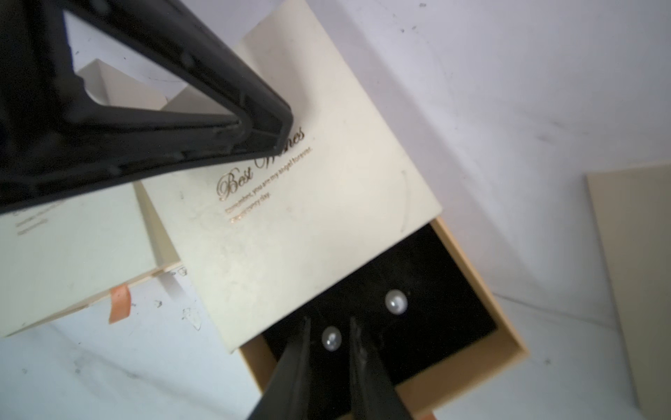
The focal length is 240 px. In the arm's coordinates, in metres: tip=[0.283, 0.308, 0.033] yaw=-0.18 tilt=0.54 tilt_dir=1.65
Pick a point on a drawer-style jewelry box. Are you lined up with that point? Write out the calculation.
Drawer-style jewelry box: at (319, 203)
Where the gripper would land: (331, 331)
Gap right in the picture: about -0.002 m
Gap up in the picture: about 0.049 m
Picture right, in the arm's axes = (cos(yaw), sin(yaw)) = (cos(-0.18), sin(-0.18)) = (0.984, -0.179)
Picture up, in the arm's axes = (-sin(yaw), cos(yaw)) = (0.179, 0.984)
Move = gap right * picture right + gap up * picture up = -0.002 * (0.984, -0.179) + 0.049 * (0.179, 0.984) = (0.007, 0.049) m
Goal = tip + move = (0.283, 0.308) + (0.007, 0.049) = (0.290, 0.357) m
Distance to move = sqrt(0.007^2 + 0.049^2) = 0.049 m
Lined up (within 0.02 m)? 0.049 >= 0.02, so no
